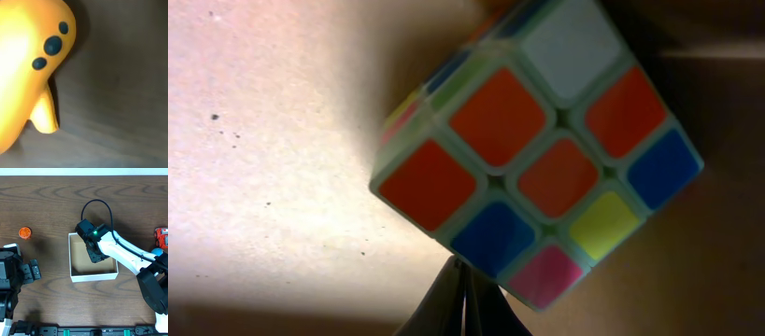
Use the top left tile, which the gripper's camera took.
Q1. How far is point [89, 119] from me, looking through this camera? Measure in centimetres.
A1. 27.4 cm.

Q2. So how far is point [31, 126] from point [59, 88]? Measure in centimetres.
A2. 3.7 cm.

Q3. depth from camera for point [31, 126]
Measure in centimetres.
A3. 27.7 cm.

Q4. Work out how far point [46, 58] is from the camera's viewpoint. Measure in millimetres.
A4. 228 mm.

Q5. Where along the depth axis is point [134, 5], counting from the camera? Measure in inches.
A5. 11.2 in.

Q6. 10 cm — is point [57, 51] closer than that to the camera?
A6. No.

